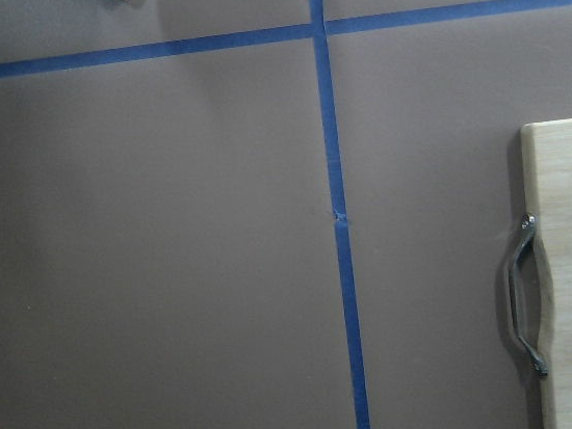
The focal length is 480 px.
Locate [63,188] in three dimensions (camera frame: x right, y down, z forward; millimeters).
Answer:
(-160, -19, 347)

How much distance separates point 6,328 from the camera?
1.170ft

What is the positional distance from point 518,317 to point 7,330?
373 mm

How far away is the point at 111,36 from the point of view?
0.337 meters

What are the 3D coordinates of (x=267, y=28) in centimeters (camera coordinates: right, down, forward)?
(-1.3, -13.0, 33.6)

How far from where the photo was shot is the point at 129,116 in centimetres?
34.2

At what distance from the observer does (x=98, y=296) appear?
1.160 ft

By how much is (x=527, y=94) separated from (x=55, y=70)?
33.2 cm

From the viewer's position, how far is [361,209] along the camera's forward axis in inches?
13.61

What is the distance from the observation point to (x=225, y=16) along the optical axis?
335 millimetres

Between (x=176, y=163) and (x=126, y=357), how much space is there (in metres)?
0.148

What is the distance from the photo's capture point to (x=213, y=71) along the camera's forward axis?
339 mm

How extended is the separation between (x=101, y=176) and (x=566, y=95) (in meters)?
0.332

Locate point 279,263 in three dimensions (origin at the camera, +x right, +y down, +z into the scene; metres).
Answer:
(-0.005, 0.035, 0.350)

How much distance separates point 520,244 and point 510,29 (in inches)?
5.87

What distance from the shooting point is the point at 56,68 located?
0.340 meters

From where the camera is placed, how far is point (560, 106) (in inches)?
13.24

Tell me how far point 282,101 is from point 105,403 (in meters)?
0.258
